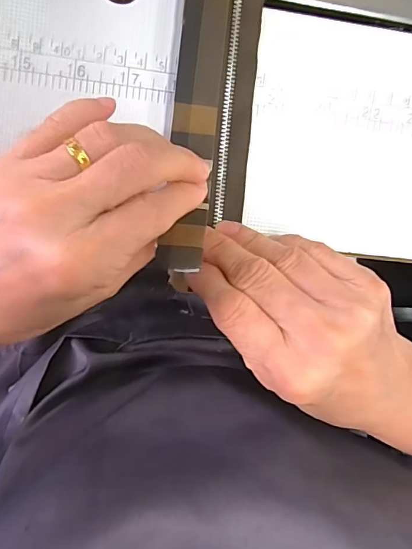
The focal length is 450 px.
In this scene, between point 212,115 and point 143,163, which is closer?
point 143,163

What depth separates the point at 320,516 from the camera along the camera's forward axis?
0.632 ft

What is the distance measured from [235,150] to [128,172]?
3.12 inches

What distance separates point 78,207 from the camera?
158 millimetres

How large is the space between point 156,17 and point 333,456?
0.232 m

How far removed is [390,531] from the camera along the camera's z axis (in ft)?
0.640

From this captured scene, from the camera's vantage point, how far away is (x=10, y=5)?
202 millimetres

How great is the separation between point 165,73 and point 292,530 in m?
0.211

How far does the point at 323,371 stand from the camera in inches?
7.02

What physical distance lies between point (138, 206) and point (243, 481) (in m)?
0.127

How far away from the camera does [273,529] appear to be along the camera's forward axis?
189mm

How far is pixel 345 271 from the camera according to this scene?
0.199m

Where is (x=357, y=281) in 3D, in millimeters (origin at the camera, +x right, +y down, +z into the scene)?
(65, 2, 195)

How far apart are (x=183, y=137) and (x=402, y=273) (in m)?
1.123

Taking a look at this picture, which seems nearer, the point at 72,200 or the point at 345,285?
the point at 72,200

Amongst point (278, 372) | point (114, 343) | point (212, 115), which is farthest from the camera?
point (114, 343)

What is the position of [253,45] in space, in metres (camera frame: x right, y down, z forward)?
(0.024, -0.115, 0.217)

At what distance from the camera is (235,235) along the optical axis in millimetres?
221

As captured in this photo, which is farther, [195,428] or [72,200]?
[195,428]

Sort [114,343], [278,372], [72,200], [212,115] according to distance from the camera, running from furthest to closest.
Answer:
[114,343]
[212,115]
[278,372]
[72,200]

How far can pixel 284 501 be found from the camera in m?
0.196

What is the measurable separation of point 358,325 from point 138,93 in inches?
5.85

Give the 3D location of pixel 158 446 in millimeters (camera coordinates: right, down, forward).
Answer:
(-23, 82, 225)
